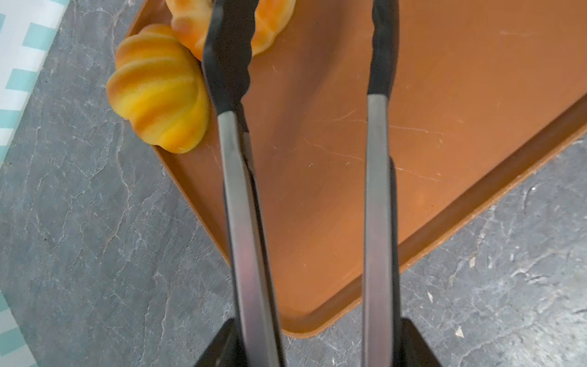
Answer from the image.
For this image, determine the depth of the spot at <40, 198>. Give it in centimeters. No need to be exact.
39 centimeters
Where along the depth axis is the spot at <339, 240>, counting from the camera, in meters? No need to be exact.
0.21 meters
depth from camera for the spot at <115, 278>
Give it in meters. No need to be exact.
0.34 meters
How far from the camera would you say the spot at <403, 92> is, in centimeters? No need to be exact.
18 centimeters
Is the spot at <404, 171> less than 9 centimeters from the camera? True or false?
false
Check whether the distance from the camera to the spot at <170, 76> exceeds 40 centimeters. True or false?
false
